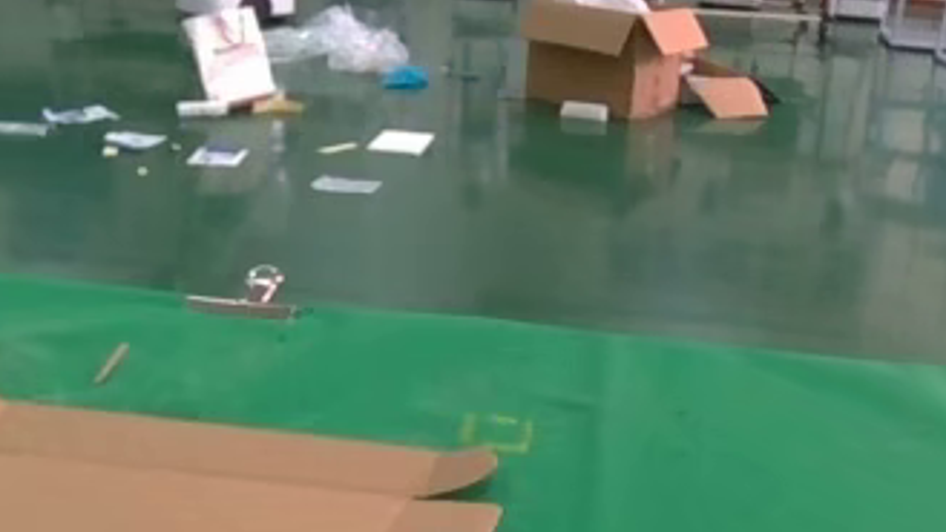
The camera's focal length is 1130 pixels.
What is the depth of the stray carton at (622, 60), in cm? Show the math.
True span ≈ 56.8 cm
Endpoints: (531, 53), (682, 66)
Span in the image = √((682 - 531)² + (66 - 53)²) = 152 px
Depth = focal length · true span / span in the image = 1130 · 56.8 / 152 = 422.3 cm
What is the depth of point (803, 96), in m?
4.596
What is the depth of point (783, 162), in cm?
386.8
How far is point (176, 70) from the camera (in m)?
4.376
